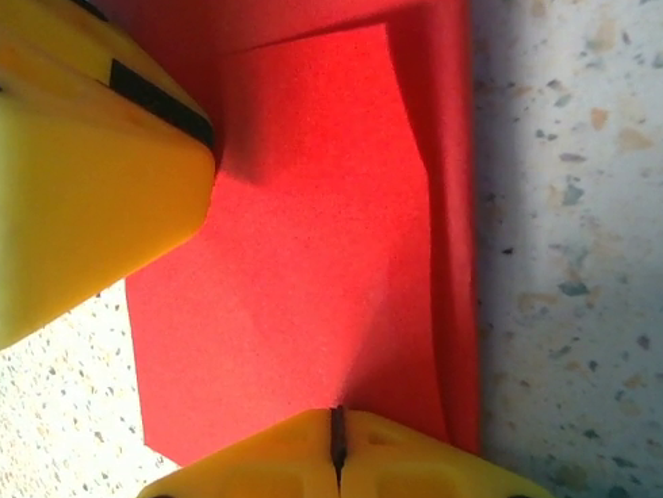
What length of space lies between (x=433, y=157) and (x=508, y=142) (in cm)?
1.0

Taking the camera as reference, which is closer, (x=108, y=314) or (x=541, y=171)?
(x=541, y=171)

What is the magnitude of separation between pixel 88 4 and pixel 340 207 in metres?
0.071

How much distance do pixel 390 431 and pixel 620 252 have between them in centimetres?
4.2

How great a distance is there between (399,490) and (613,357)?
32 mm

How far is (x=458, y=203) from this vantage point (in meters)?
0.072

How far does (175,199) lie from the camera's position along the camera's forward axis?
8.0 centimetres

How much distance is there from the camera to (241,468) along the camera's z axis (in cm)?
7.1

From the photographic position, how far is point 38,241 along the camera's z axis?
0.062 metres

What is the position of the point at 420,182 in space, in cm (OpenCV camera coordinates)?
(1.2, -0.9, 7.4)

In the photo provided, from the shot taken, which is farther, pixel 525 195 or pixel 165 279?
pixel 165 279

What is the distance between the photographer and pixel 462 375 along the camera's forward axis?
77mm

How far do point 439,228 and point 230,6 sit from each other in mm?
54

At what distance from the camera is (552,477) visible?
7.3cm

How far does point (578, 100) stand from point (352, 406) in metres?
0.059

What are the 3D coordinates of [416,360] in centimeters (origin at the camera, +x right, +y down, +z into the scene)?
(1.3, 1.7, 8.1)

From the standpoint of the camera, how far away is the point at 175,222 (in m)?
0.082

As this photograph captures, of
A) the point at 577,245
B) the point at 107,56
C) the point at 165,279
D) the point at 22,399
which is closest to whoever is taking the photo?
the point at 577,245

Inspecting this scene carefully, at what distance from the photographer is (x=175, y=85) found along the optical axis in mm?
102

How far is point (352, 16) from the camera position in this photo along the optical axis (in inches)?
3.00

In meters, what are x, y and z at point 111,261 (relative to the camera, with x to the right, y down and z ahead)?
(-0.031, 0.002, 0.074)

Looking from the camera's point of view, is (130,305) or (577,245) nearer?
(577,245)

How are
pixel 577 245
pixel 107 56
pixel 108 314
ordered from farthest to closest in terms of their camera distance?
pixel 108 314, pixel 107 56, pixel 577 245
